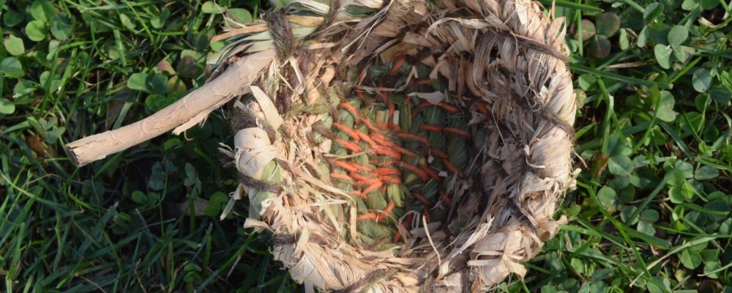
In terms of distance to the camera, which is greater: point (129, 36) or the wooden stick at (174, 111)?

Point (129, 36).

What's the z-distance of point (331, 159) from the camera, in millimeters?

Roughly 490 millimeters.

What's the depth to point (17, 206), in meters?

Roughly 0.500 meters.

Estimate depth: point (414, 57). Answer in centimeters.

Roughly 49.3 centimeters.

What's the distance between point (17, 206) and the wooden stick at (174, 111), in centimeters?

Roughly 13.1 centimeters.

